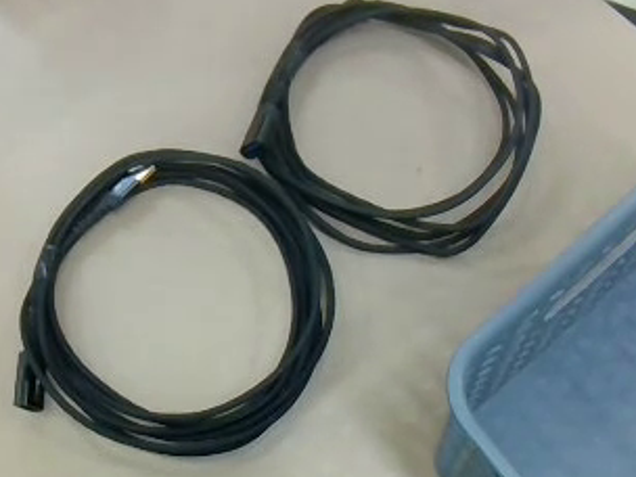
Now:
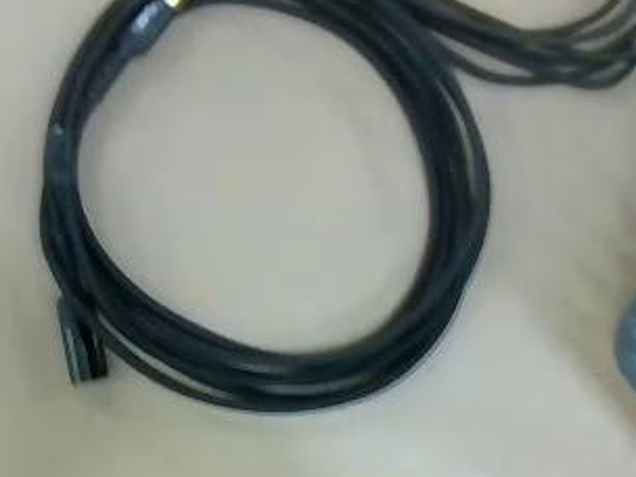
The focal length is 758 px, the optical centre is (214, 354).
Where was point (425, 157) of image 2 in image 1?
[294, 297]
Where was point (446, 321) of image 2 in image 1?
[289, 405]
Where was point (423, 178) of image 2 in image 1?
[291, 312]
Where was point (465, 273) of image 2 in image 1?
[302, 375]
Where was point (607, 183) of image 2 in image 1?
[446, 328]
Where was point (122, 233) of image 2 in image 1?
[79, 323]
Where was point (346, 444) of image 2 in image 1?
out of view
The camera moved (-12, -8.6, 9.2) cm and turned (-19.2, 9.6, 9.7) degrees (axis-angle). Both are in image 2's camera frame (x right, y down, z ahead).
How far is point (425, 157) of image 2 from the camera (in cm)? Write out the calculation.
Same point in image 1: (294, 297)
Lens distortion: too large to triangulate
Depth by eye ~ 27.5 cm
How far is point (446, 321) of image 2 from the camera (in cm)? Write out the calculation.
Same point in image 1: (289, 405)
Lens distortion: too large to triangulate
Depth by eye ~ 26.8 cm
